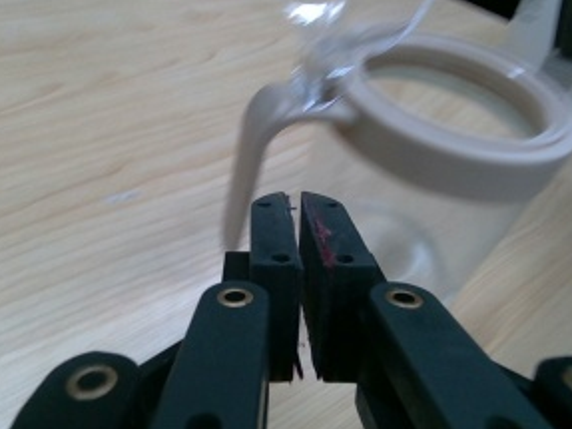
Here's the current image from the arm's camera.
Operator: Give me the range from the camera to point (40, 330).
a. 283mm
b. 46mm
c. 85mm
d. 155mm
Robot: d
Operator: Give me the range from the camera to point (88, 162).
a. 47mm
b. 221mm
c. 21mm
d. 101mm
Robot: b
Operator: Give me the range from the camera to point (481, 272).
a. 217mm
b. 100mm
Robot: a
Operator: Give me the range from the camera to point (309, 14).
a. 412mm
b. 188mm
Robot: a
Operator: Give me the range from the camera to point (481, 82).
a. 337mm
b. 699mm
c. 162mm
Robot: c
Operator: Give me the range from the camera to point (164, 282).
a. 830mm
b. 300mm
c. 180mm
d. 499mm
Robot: c
